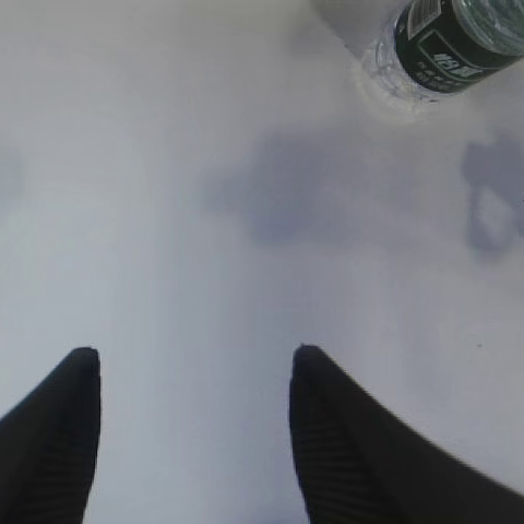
Operator: How do I reposition the tool tip sideways and up or down so it's aimed at the bottle at (438, 48), in millimetres? Roughly is fine.
Robot: right by 121, then up by 67
Operator: how far forward along the tool axis is the bottle at (438, 48) relative to the finger tips
In millimetres, please. Roughly is fine.
Robot: 186
